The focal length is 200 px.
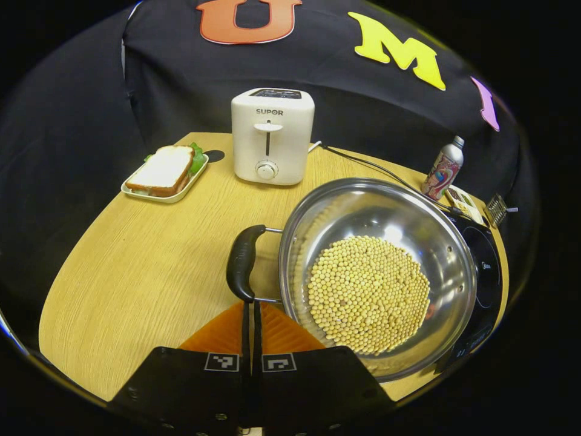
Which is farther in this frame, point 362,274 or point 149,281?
point 362,274

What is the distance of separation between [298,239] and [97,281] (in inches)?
10.27

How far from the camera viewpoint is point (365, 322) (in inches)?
6.90

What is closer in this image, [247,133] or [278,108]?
[278,108]

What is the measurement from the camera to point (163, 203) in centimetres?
25.0

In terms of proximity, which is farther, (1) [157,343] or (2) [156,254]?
(2) [156,254]

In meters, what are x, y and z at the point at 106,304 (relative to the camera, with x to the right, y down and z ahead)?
(-0.206, 0.117, 0.124)

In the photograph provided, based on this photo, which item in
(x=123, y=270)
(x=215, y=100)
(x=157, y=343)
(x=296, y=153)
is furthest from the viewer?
(x=215, y=100)

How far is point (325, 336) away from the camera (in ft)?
0.53

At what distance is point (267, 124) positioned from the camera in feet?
0.72

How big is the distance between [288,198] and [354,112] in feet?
1.31

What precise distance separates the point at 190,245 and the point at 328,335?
0.649 feet

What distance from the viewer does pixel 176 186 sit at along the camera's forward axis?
0.794 feet

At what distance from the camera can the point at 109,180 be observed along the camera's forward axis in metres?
0.40

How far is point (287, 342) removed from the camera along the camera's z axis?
8.5 cm

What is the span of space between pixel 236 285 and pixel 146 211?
0.22m

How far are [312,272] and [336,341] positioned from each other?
3.71 inches

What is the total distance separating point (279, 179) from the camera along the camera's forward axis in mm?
293

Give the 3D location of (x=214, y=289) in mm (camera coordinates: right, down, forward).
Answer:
(-77, 86, 178)

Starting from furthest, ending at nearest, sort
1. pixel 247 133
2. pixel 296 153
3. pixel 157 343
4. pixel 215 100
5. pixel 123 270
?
pixel 215 100 > pixel 296 153 > pixel 247 133 > pixel 123 270 > pixel 157 343

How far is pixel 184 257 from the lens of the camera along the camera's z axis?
0.20 meters

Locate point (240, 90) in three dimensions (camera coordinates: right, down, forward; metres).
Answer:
(-0.116, -0.397, 0.408)

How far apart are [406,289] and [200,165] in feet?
1.26
